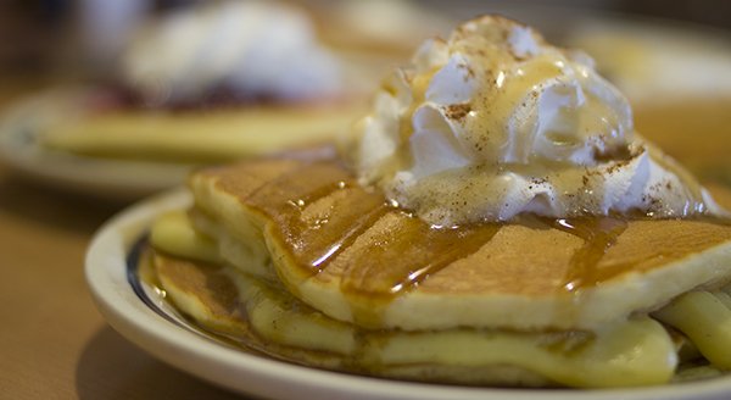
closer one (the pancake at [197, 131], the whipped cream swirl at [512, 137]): whipped cream swirl
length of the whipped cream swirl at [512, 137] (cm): 7.8
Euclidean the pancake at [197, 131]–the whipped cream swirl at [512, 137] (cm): 18.6
